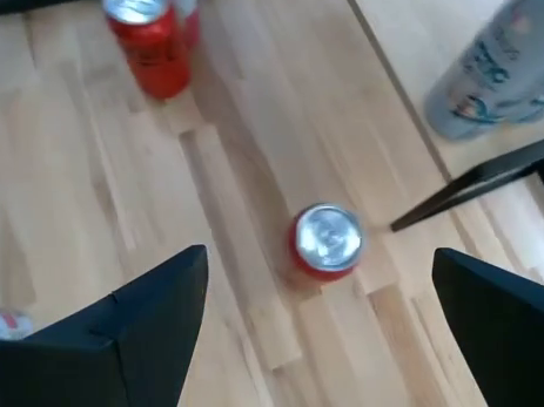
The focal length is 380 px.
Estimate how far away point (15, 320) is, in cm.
34.7
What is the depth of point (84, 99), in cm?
44.4
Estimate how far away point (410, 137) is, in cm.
48.1
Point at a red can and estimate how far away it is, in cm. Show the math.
Position in the image: (327, 236)
Edge pixels: (291, 225), (358, 258)
Size in pixels = √((358 - 291)² + (258 - 225)²) = 75 px
Physical size ≈ 5.9 cm
Distance = focal length × physical size / size in pixels = 380 × 5.9 / 75 = 29.9 cm
